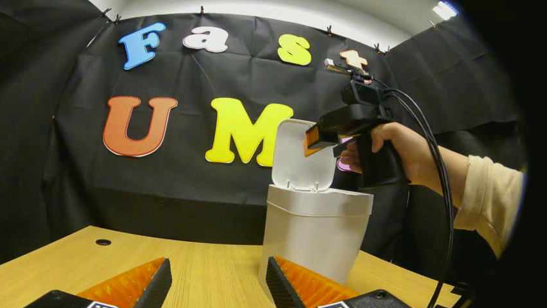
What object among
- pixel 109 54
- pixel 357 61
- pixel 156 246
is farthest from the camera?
pixel 357 61

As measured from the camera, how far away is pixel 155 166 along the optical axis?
2.122ft

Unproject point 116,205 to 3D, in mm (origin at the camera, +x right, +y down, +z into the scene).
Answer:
(-552, 200, 557)

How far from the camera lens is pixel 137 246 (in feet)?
1.521

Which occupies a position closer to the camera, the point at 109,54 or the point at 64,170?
the point at 64,170

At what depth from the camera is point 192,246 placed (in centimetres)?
57.5

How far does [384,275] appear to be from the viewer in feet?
1.553

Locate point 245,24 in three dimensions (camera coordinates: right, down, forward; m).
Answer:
(-0.093, -0.780, 0.894)

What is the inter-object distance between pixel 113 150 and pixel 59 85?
439mm

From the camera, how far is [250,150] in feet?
2.611

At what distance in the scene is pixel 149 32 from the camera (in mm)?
722

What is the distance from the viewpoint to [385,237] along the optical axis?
0.846 metres

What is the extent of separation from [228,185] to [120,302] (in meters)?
0.683

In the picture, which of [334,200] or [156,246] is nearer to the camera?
[334,200]

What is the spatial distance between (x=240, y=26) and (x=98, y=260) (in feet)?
4.086

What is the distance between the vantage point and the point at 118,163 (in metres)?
0.591

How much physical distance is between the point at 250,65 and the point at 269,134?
0.377 m

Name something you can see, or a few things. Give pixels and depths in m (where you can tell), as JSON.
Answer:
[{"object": "black cable", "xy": [450, 216]}, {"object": "pale sleeve", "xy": [485, 203]}, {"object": "lid", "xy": [294, 158], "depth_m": 0.516}]
